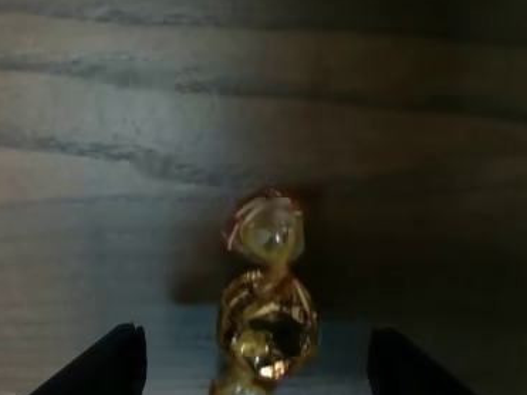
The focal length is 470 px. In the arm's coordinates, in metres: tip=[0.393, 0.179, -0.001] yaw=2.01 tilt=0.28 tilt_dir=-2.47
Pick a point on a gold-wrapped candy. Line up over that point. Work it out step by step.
Gold-wrapped candy: pixel (266, 309)
Going straight down, the gripper lands at: (264, 327)
Gap right in the image ≈ 0.001 m
Gap up in the image ≈ 0.006 m
Image right, in the arm's axes = (cos(yaw), sin(yaw)) = (cos(2.01), sin(2.01)) = (-0.425, 0.905)
Image up, in the arm's axes = (-sin(yaw), cos(yaw)) = (-0.905, -0.425)
Move = gap right × image right + gap up × image up = 0.001 × (-0.425, 0.905) + 0.006 × (-0.905, -0.425) = (-0.006, -0.002) m
New position = tip + move = (0.393, 0.179) + (-0.006, -0.002) = (0.387, 0.177) m
Length of the move = √((-0.006)² + (-0.002)²) = 0.006 m
Already lined up (within 0.02 m)? 0.006 < 0.02, so yes
